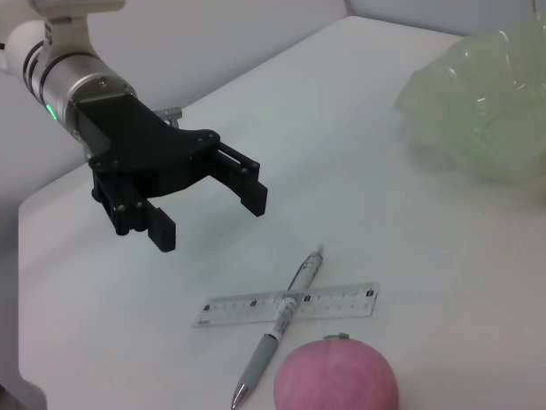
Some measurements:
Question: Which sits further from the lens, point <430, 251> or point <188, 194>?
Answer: Point <188, 194>.

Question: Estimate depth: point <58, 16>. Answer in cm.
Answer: 36.8cm.

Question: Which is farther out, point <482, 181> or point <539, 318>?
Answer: Point <482, 181>.

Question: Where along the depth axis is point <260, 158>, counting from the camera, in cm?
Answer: 61.6cm.

